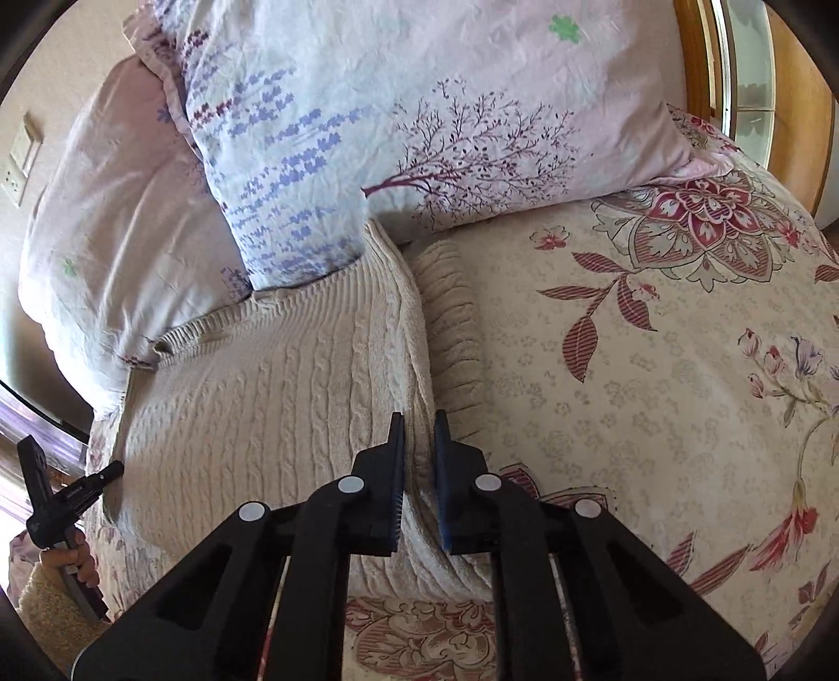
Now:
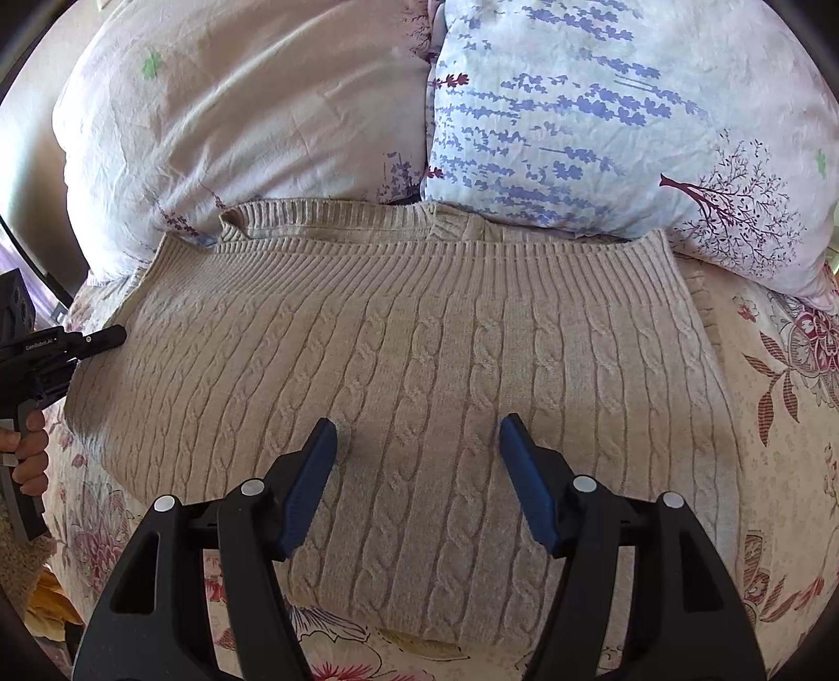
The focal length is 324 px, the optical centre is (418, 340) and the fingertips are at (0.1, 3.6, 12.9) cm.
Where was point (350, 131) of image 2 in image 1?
[192, 269]
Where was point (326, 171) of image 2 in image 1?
[193, 299]
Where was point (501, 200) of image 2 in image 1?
[284, 273]
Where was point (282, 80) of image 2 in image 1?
[142, 254]
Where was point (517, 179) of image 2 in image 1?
[280, 257]
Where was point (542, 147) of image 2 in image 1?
[279, 227]
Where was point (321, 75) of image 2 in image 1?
[160, 240]
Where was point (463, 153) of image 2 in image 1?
[248, 254]
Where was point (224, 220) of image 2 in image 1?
[157, 349]
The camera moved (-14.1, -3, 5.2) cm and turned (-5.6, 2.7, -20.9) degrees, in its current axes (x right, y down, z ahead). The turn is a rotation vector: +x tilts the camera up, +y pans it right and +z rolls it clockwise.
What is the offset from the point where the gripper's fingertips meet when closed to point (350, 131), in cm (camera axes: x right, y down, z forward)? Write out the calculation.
Same point in image 1: (192, 269)
Lens distortion: too large to triangulate
Estimated depth ≈ 17.8 cm
Right of the camera ≈ -4.5 cm
Down from the camera ≈ -13.8 cm
Offset = (right, down, depth) - fingertips = (-4.5, -13.8, 17.8) - (0.1, 3.6, 12.9) = (-4.6, -17.4, 4.9) cm
Between the fingers? no
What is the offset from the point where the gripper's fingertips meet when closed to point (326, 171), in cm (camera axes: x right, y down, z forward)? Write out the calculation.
Same point in image 1: (193, 299)
Lens distortion: too large to triangulate
Estimated depth ≈ 19.6 cm
Right of the camera ≈ -6.3 cm
Down from the camera ≈ -11.7 cm
Offset = (right, down, depth) - fingertips = (-6.3, -11.7, 19.6) - (0.1, 3.6, 12.9) = (-6.4, -15.3, 6.7) cm
Between the fingers? no
